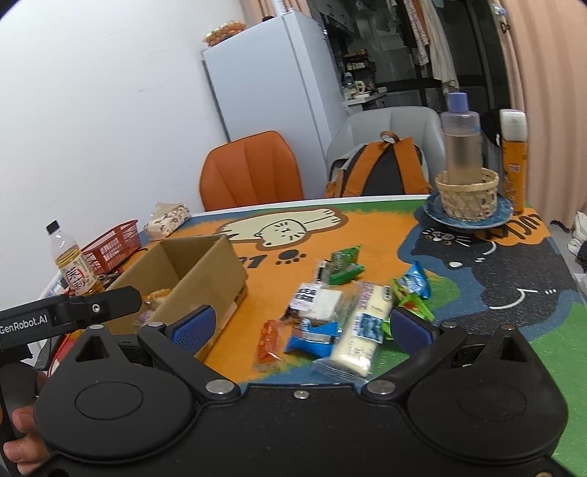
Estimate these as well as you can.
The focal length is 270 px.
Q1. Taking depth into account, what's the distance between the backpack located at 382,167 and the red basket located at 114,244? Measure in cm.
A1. 84.0 centimeters

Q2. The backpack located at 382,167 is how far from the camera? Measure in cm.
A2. 81.2 centimeters

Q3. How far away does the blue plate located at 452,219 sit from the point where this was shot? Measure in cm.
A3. 37.7 centimeters

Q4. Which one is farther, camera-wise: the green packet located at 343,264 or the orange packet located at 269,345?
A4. the green packet

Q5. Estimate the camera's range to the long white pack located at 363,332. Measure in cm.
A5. 25.6 centimeters

